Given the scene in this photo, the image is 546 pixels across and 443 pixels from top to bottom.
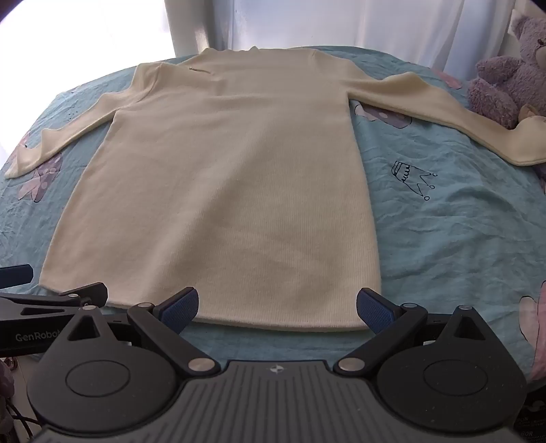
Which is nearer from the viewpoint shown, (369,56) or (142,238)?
(142,238)

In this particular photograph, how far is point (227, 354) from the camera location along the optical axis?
0.599ft

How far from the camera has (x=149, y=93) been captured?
1.272ft

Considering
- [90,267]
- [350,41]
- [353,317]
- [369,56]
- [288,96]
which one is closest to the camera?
[353,317]

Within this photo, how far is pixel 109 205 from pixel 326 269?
0.843 ft

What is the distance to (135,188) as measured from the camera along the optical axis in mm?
269

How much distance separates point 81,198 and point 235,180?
22.1 cm

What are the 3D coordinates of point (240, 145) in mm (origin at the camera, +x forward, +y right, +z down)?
(289, -44, -102)

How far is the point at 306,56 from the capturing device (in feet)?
1.384

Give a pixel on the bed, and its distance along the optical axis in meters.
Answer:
[444, 239], 0.218 meters

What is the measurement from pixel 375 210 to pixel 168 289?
8.26 inches

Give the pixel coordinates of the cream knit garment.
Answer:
[222, 177]

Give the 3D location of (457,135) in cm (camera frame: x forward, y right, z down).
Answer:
(28.7, 26.7, -14.1)

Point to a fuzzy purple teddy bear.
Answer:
(505, 78)

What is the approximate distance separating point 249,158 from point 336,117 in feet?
0.454

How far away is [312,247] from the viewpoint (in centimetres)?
22.3

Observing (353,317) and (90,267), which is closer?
(353,317)

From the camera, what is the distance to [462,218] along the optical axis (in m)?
0.222

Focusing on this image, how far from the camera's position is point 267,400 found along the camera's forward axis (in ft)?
0.148

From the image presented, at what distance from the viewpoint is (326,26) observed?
1.590 ft
